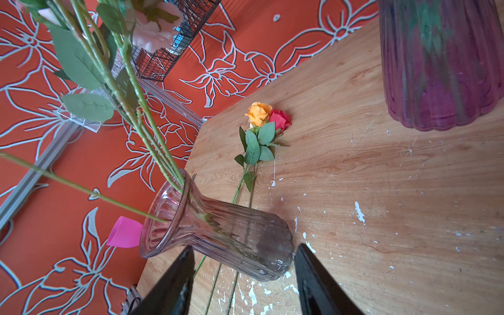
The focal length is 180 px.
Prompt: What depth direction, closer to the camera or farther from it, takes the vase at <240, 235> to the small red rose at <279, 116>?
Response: farther

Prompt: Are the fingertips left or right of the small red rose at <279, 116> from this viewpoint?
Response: left

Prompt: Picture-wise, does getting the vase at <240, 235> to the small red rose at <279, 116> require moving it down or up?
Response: up

